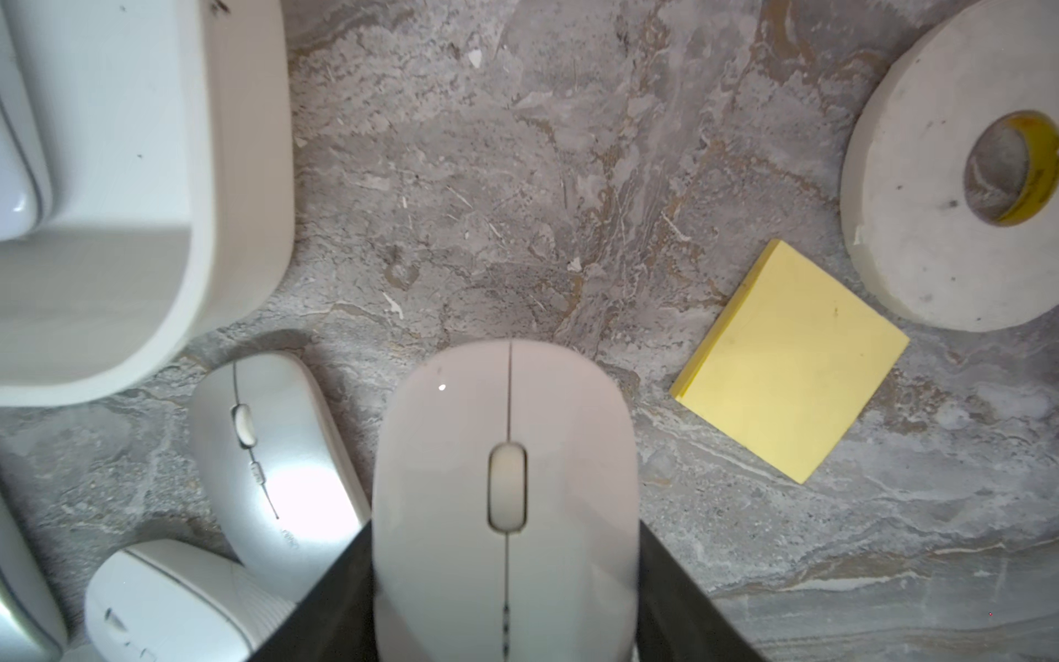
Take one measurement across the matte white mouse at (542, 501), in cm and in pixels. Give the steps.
Physical size: about 5.4 cm
Edges: (373, 501), (637, 501)
Size in the image = 637 - 373 = 264 px
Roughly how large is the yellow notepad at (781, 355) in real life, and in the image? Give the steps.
Physical size: about 7.8 cm
Edges: (721, 314), (860, 410)
Size in the image = sqrt((860 - 721)^2 + (410 - 314)^2) = 169 px
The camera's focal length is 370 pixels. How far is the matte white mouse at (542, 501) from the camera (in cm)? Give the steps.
Distance from the camera = focal length * physical size / size in the image = 370 * 5.4 / 264 = 7.6 cm
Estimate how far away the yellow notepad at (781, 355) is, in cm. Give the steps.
Distance from the camera = focal length * physical size / size in the image = 370 * 7.8 / 169 = 17.1 cm
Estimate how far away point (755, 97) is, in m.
0.152
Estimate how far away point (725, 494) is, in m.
0.182
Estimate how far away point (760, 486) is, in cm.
18.2
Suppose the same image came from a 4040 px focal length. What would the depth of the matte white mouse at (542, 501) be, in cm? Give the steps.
Distance from the camera = focal length * physical size / size in the image = 4040 * 5.4 / 264 = 82.6 cm
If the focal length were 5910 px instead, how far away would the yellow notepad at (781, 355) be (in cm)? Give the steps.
Distance from the camera = focal length * physical size / size in the image = 5910 * 7.8 / 169 = 272.8 cm
